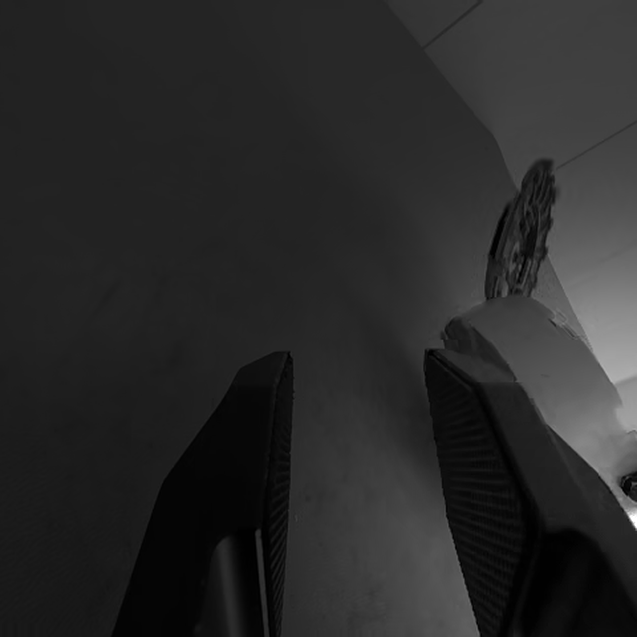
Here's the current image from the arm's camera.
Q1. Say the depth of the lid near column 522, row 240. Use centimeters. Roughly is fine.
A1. around 23 centimetres

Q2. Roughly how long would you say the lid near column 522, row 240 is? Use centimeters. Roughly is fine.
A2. around 6 centimetres

